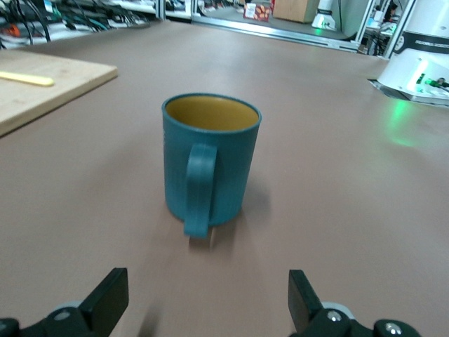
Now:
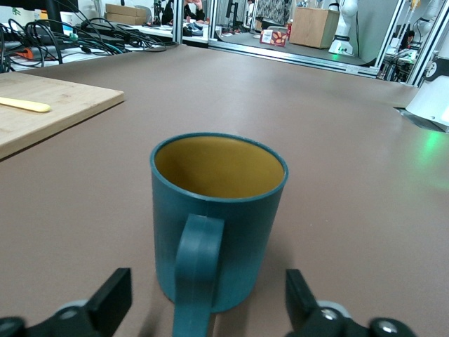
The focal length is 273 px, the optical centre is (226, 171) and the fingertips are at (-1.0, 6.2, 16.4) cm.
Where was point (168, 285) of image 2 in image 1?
[176, 206]
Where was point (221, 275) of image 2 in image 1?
[215, 191]
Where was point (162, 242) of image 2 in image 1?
[172, 173]
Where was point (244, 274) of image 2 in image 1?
[232, 194]
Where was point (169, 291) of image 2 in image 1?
[178, 210]
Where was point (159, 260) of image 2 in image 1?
[169, 189]
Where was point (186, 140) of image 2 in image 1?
[186, 98]
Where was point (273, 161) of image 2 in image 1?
[251, 111]
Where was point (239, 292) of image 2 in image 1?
[229, 209]
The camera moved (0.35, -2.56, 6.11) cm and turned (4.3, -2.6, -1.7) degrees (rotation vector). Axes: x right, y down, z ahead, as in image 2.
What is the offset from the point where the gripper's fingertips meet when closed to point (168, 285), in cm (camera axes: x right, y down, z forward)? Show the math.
In image 1: (176, 206)
Lens distortion: small
Corrected for the turn = (176, 206) rotated by (-4.3, 2.6, 1.7) degrees = (187, 225)
Parallax in y = 225 - 285 = -60 px
Pixels from centre = 225 - 171 = 54 px
Depth = (focal length × move down - pixels from centre × move ahead) / parallax = (273 × (-2.56) - 54 × 6.11) / (-60) = (-698.88 - 329.94) / (-60) = -1028.82 / (-60) = 17.1 cm
Right of the camera = (x - centre x) × depth / focal length = (168 - 226) × 17.1 / 273 = -3.6 cm
Down from the camera = (y - centre y) × depth / focal length = (285 - 171) × 17.1 / 273 = 7.1 cm
Offset = (right, down, depth) - fingertips = (-3.6, 7.1, 17.1) - (-1.0, 6.2, 16.4) = (-2.6, 0.9, 0.7) cm
Between the fingers? maybe
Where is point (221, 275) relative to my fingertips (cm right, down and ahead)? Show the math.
In image 1: (215, 191)
Lens distortion: small
Corrected for the turn = (215, 191) rotated by (-4.3, 2.6, 1.7) degrees = (226, 212)
Parallax in y = 212 - 275 = -63 px
Pixels from centre = 212 - 171 = 41 px
Depth = (focal length × move down - pixels from centre × move ahead) / parallax = (273 × (-2.56) - 41 × 6.11) / (-63) = (-698.88 - 250.51) / (-63) = -949.39 / (-63) = 15.1 cm
Right of the camera = (x - centre x) × depth / focal length = (221 - 226) × 15.1 / 273 = -0.3 cm
Down from the camera = (y - centre y) × depth / focal length = (275 - 171) × 15.1 / 273 = 5.8 cm
Offset = (right, down, depth) - fingertips = (-0.3, 5.8, 15.1) - (-1.0, 6.2, 16.4) = (0.7, -0.4, -1.3) cm
Between the fingers? yes
